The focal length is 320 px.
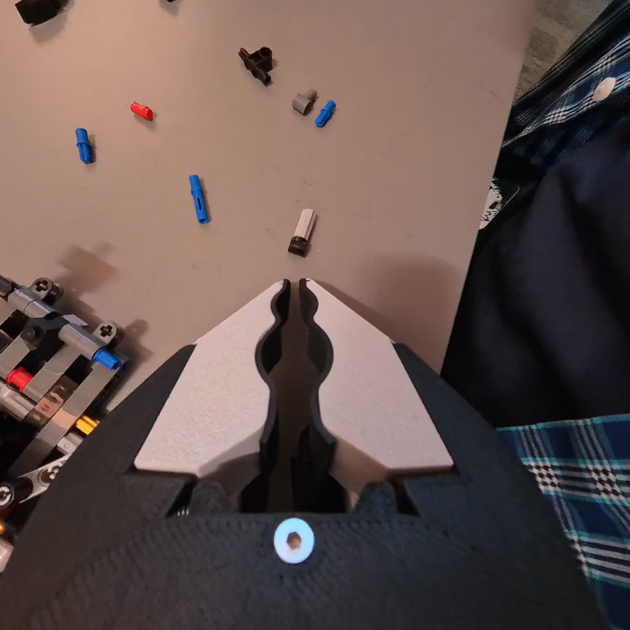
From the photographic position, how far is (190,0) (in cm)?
18.6

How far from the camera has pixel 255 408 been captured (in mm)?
75

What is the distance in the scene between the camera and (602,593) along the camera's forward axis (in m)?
0.109

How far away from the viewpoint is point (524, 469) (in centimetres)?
6.5

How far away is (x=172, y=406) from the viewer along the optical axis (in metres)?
0.074

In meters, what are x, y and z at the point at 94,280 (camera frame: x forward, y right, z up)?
(0.138, -0.098, 0.015)

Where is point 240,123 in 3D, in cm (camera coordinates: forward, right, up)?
(17.2, -4.1, 10.3)

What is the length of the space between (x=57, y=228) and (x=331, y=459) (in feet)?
0.514

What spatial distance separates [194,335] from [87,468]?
0.276 ft

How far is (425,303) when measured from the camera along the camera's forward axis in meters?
0.167

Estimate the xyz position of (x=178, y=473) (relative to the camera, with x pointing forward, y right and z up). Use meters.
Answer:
(0.061, -0.027, -0.031)

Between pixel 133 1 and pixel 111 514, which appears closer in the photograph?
pixel 111 514

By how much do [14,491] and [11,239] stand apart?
0.106 metres

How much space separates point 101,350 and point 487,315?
0.186 meters

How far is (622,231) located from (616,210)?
0.039 feet

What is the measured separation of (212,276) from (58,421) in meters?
0.082

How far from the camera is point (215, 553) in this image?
0.047 metres

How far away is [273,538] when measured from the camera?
49 millimetres

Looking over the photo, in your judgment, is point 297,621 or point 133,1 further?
point 133,1

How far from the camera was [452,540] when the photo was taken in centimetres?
5.1
